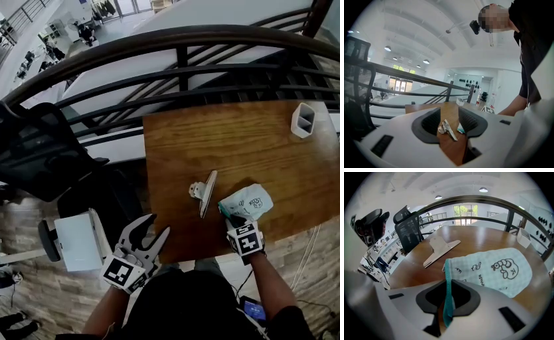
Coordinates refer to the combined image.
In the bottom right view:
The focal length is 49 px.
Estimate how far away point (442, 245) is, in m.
0.193
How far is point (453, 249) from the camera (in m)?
0.192
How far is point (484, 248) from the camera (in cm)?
16.7
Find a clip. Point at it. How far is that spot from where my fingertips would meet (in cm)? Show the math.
Where the fingertips would meet: at (445, 277), depth ≈ 10.7 cm
Clip: at (439, 250), depth ≈ 18.5 cm
Ahead = object depth − fingertip depth = 18.5 − 10.7 = 7.8 cm
Right of the fingertips ≈ -2.8 cm
Down from the fingertips ≈ -6.9 cm
Total distance = √(ahead² + right² + down²) = √(7.8² + (-2.8)² + (-6.9)²) = 10.8 cm
